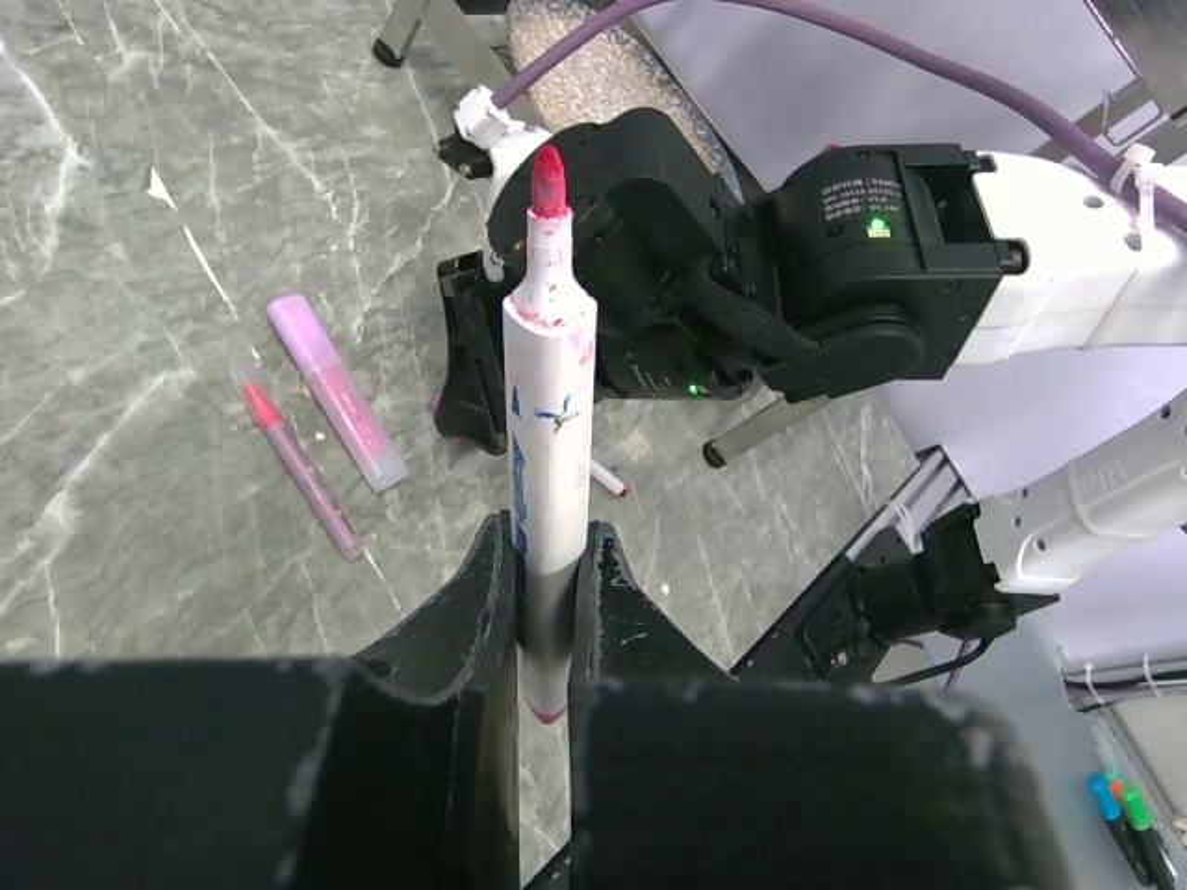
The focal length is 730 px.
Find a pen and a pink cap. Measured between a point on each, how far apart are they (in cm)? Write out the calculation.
Pen: pixel (249, 381), depth ≈ 37.9 cm
Pink cap: pixel (293, 319), depth ≈ 39.1 cm
Gap in the image plane ≈ 3.9 cm
Depth gap = 39.1 − 37.9 = 1.2 cm
Total distance = √(gap in the image plane² + depth gap²) = √(3.9² + 1.2²) = 4.1 cm
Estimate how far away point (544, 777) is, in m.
0.051
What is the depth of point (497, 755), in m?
0.061
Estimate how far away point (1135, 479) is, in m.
0.392
